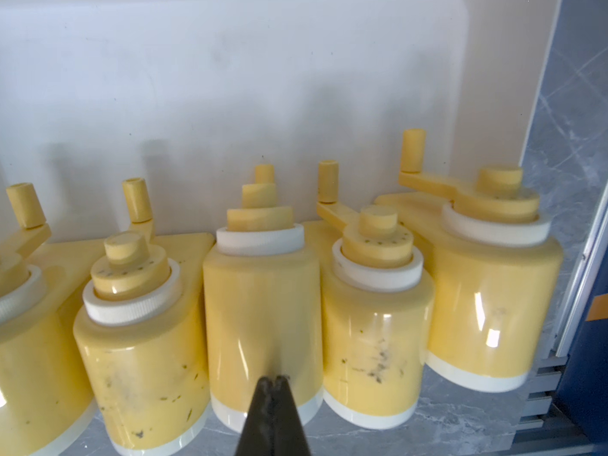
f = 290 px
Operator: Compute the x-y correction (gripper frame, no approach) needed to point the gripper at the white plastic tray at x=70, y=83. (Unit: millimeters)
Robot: 103 mm left, 83 mm up
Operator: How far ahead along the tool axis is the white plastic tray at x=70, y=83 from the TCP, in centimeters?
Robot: 9.6 cm
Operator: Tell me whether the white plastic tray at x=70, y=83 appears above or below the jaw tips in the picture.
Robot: above
